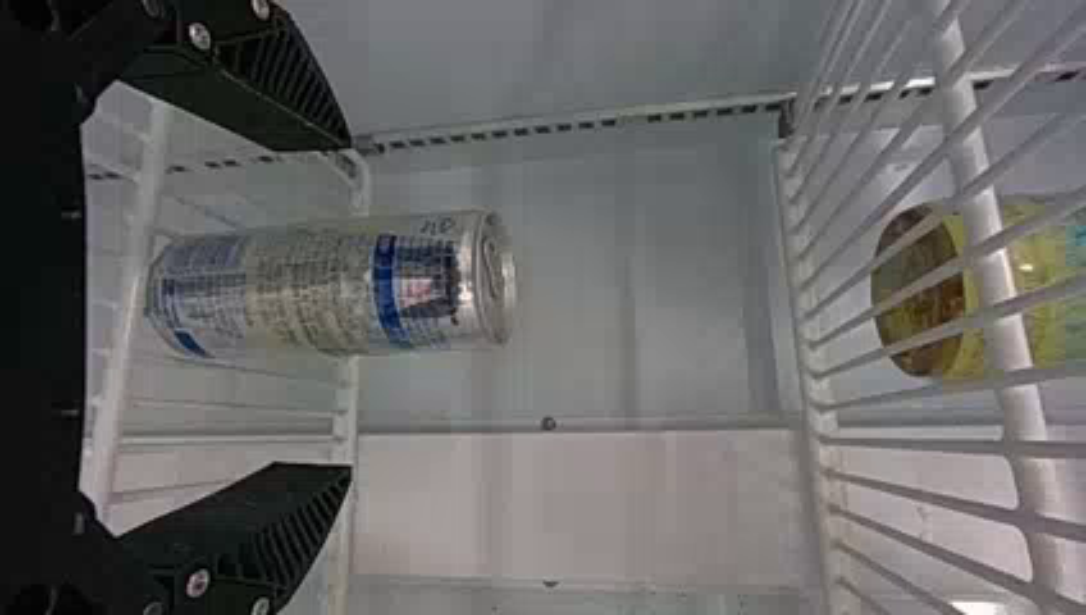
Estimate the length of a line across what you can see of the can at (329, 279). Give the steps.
Real size ~ 5.0 cm
Endpoints: (325, 222), (335, 355)
Size in pixels = sqrt((335 - 325)**2 + (355 - 222)**2) = 133 px
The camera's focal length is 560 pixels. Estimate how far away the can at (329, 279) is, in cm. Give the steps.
Distance = focal length * real size / size in pixels = 560 * 5.0 / 133 = 21.1 cm
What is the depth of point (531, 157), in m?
0.384
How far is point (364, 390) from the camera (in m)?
0.378
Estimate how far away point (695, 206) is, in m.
0.366
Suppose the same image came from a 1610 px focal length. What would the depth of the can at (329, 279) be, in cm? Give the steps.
Distance = focal length * real size / size in pixels = 1610 * 5.0 / 133 = 60.5 cm
